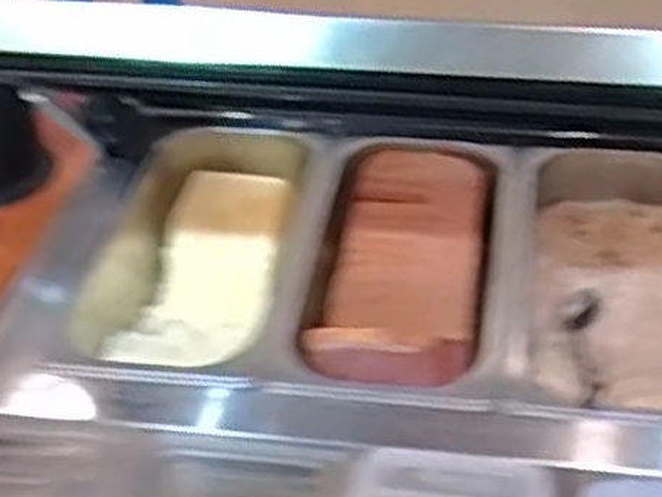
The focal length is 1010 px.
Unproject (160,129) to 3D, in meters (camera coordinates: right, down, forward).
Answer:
(-0.150, -0.105, 0.905)

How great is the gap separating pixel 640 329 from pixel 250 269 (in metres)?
0.335

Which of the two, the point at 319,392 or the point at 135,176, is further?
the point at 135,176

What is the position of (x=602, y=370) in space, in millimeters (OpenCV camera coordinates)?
(208, 93, 759)

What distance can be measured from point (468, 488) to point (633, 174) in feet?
1.247

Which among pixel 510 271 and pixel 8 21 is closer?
pixel 8 21

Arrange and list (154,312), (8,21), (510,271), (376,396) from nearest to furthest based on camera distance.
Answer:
(8,21) → (376,396) → (510,271) → (154,312)

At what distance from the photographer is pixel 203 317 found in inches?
34.77

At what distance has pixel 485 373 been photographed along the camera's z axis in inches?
27.51

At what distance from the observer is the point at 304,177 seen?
919 mm

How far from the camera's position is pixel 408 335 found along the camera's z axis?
748 millimetres

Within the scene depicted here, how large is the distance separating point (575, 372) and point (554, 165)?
229 millimetres

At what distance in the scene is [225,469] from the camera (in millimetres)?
680

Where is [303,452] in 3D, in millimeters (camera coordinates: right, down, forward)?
(-18, 136, 677)

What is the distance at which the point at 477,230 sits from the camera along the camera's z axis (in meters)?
0.831

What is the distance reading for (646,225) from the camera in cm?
87.6

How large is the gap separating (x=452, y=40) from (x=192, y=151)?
44.1 cm

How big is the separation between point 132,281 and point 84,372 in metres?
0.152

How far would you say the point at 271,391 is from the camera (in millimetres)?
708

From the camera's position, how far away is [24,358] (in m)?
0.763

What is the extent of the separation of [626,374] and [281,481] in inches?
10.84

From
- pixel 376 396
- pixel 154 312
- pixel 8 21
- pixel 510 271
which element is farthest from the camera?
pixel 154 312

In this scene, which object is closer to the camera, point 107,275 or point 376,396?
point 376,396
